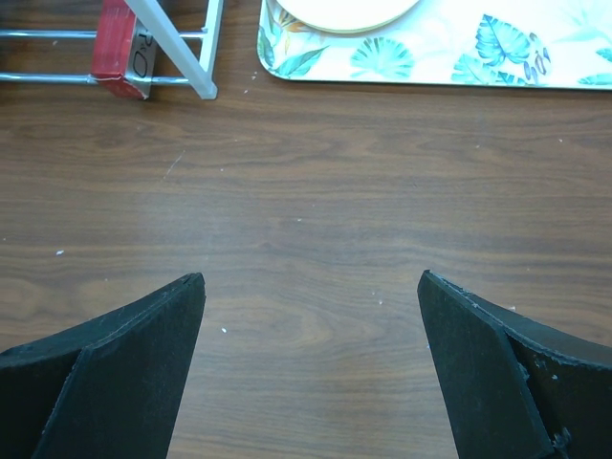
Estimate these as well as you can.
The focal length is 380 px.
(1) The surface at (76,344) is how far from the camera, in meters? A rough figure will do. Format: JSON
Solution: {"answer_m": 0.08}
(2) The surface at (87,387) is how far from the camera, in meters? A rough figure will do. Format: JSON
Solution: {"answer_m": 0.07}
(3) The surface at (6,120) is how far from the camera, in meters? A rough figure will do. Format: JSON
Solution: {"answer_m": 0.46}
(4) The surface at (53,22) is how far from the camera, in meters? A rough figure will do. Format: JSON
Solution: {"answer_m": 0.48}
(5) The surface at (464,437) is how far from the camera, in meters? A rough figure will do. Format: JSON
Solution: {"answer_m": 0.11}
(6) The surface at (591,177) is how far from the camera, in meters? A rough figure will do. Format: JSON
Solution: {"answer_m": 0.38}
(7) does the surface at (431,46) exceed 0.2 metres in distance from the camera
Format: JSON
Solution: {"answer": true}
